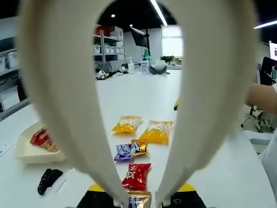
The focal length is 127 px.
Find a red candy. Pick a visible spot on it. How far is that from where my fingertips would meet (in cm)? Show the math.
Where the fingertips would meet: at (138, 172), depth ~ 12.4 cm
Red candy: at (136, 176), depth ~ 14.2 cm
Forward = object depth - fingertip depth = 14.2 - 12.4 = 1.8 cm
Right of the fingertips ~ -0.3 cm
Down from the fingertips ~ 1.2 cm
Straight-line distance = sqrt(forward**2 + right**2 + down**2) = sqrt(1.8**2 + (-0.3)**2 + 1.2**2) = 2.2 cm
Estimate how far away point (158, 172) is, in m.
0.159
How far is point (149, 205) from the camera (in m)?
0.114
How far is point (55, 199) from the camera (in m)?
0.114
